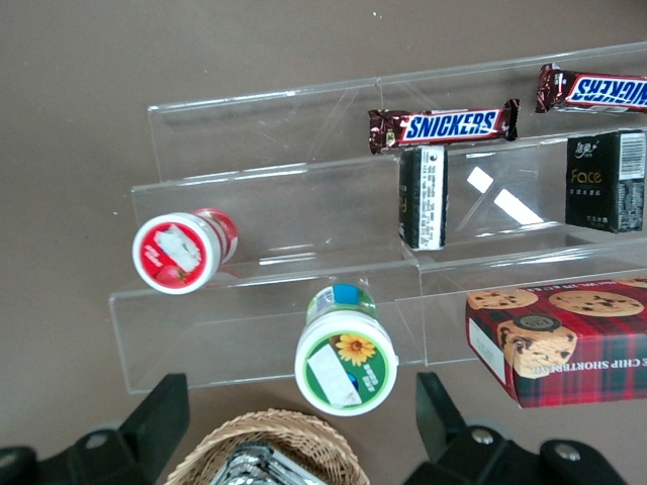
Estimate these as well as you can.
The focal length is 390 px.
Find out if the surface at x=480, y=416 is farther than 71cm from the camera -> nope
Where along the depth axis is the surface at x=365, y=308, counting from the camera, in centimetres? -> roughly 24.4cm
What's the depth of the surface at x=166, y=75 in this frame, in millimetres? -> roughly 406mm
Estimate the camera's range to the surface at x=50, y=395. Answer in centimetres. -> roughly 46.0cm
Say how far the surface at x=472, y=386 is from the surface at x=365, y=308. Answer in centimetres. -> roughly 28.8cm
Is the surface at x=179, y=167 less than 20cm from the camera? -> nope
